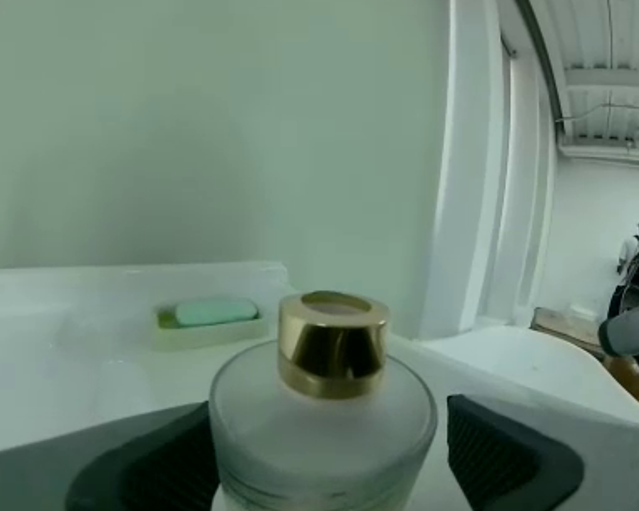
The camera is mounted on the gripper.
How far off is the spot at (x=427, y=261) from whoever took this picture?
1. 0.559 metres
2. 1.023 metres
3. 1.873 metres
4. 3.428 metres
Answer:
2
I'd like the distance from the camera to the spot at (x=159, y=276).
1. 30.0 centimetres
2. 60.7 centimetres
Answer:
1
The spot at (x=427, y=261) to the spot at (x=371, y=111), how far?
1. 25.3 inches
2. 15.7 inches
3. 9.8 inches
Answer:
1
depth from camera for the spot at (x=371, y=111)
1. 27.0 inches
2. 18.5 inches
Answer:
1
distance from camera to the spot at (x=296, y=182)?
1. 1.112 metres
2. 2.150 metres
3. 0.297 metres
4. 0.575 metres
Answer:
4
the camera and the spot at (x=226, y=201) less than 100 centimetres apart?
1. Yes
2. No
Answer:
1
